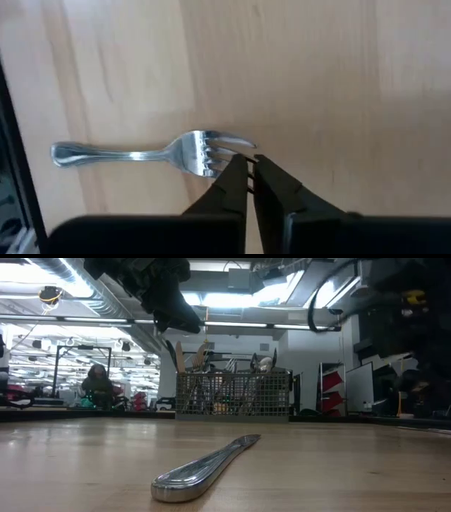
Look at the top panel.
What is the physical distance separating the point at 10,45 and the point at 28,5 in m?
0.042

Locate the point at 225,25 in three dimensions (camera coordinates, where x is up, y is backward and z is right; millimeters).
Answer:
(54, -126, 0)

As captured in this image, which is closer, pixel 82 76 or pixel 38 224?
pixel 82 76

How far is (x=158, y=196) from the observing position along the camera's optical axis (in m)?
0.168

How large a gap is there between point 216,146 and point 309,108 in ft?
0.184

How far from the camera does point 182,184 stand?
0.519 ft

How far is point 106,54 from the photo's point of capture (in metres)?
0.162

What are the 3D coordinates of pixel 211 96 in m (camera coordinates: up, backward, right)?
(0.018, -0.138, -0.008)

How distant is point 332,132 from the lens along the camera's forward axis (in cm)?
11.7

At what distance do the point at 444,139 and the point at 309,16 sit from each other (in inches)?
3.14

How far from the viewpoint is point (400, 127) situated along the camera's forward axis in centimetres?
10.5

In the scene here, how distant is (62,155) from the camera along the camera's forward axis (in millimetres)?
196

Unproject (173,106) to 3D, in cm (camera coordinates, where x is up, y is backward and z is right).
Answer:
(1.3, -14.9, -3.2)

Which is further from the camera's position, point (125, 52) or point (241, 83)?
point (125, 52)

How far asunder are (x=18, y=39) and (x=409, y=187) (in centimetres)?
28.4

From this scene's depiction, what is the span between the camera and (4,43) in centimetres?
20.1

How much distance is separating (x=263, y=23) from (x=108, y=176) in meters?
0.155

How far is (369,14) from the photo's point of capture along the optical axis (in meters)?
0.102

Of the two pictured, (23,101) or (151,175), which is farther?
(23,101)

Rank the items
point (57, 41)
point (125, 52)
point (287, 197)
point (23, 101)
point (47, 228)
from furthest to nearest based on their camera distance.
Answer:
point (47, 228), point (23, 101), point (57, 41), point (125, 52), point (287, 197)

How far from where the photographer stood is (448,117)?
98mm

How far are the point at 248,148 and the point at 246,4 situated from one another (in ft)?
0.249

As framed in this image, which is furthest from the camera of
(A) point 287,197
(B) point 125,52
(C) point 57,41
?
(C) point 57,41
